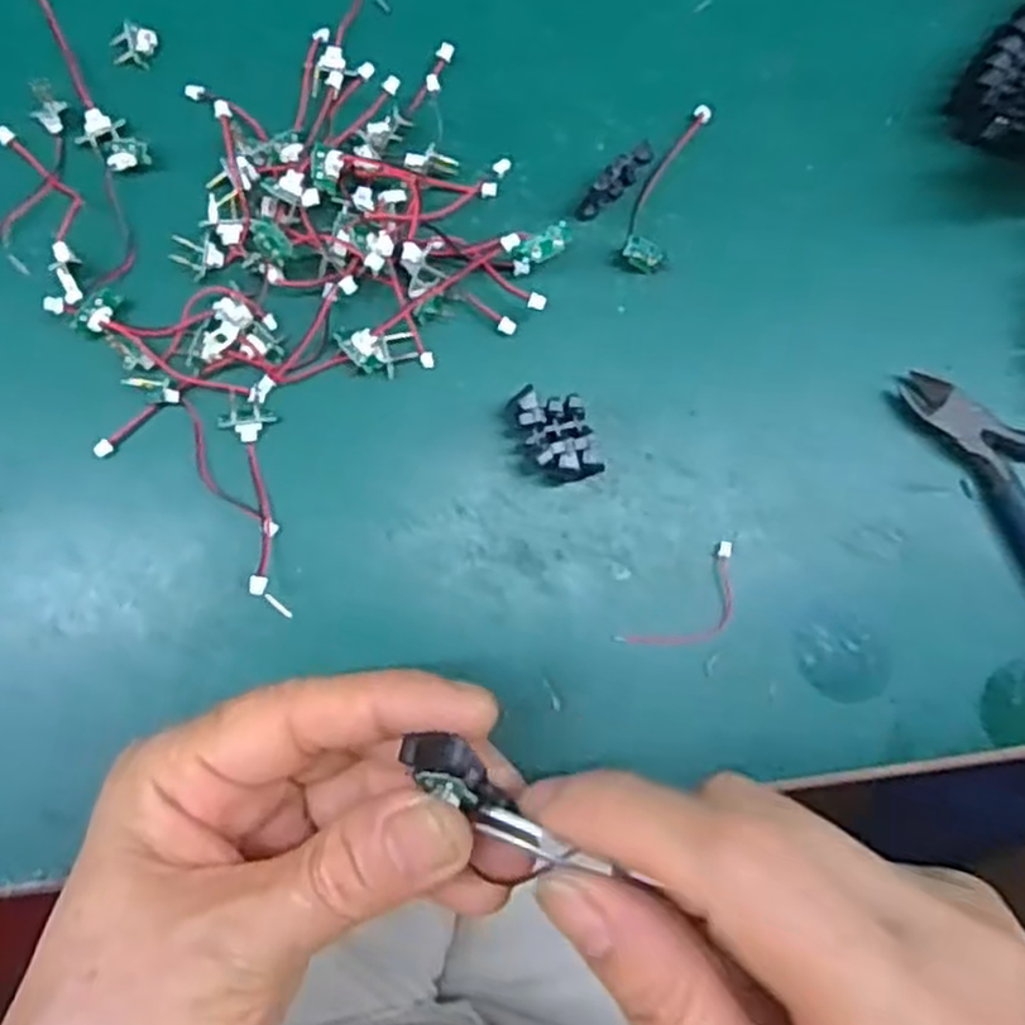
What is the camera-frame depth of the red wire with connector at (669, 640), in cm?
26.9
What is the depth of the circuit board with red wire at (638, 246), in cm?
29.2
